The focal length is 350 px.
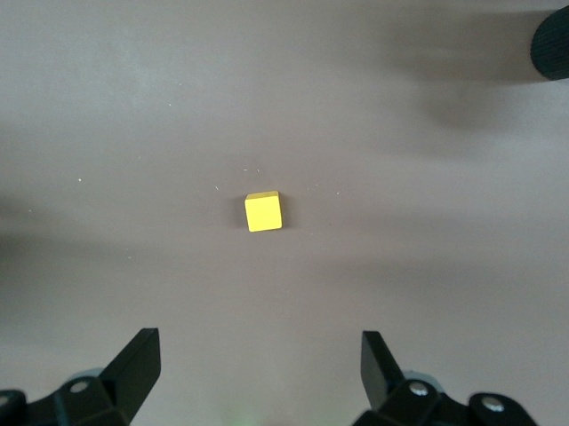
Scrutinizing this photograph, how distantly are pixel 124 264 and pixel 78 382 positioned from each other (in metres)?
0.519

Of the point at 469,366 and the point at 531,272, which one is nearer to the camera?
the point at 531,272

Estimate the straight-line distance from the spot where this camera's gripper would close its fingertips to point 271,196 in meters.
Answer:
0.353

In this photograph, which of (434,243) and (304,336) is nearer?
(434,243)

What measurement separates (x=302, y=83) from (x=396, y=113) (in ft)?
0.491

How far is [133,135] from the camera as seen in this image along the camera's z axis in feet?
1.745

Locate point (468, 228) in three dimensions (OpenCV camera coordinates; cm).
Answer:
(30.0, 2.3, 56.3)

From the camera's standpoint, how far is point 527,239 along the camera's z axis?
566 millimetres

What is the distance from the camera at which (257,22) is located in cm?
49.3

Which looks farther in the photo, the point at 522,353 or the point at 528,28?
the point at 522,353

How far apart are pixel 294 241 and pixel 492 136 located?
1.152ft

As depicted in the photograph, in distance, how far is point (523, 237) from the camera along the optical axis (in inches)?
22.26

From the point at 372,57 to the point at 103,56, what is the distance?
0.398 m

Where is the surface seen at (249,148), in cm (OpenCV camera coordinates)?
(-5.8, -10.3, 53.6)

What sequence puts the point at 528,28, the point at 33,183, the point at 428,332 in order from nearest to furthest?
the point at 528,28, the point at 33,183, the point at 428,332

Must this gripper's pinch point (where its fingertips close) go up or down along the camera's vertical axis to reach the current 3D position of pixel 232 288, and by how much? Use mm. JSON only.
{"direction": "down", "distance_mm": 69}

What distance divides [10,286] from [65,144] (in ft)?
0.910

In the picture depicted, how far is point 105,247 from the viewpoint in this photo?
1.888 feet

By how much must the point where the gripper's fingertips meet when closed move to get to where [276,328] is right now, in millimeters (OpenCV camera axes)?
(-8, 144, 446)

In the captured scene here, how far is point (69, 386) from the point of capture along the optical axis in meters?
0.106

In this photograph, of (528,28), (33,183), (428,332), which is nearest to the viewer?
(528,28)

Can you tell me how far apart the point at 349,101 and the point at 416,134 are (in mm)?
115

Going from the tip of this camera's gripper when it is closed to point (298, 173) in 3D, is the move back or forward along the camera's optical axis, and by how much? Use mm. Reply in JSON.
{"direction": "forward", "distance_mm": 381}

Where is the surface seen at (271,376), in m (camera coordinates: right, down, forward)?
(-0.028, 0.301, 0.634)

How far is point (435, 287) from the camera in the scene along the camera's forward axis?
58.8 centimetres

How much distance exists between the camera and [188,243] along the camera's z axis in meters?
0.573

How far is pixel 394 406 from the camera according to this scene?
0.097 metres
